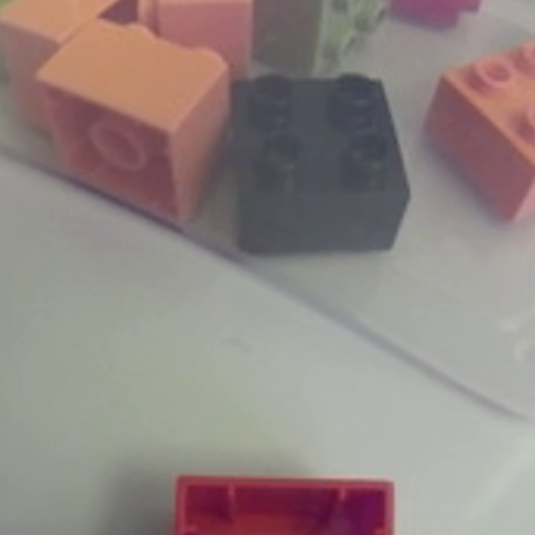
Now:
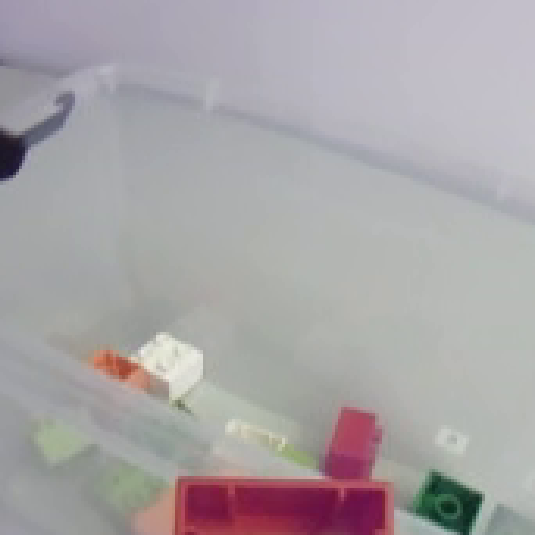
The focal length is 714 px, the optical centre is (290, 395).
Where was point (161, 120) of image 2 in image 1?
out of view
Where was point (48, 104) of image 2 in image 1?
out of view
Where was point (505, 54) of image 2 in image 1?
out of view
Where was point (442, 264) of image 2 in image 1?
out of view
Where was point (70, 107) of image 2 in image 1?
out of view
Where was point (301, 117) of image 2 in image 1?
out of view
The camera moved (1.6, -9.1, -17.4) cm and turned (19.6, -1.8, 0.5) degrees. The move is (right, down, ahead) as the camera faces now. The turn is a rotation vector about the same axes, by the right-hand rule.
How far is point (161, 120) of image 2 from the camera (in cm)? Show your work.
Same point in image 1: out of view, so can't triangulate
Depth: about 33.0 cm
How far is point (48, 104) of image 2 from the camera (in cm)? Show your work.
Same point in image 1: out of view, so can't triangulate
Depth: about 31.0 cm
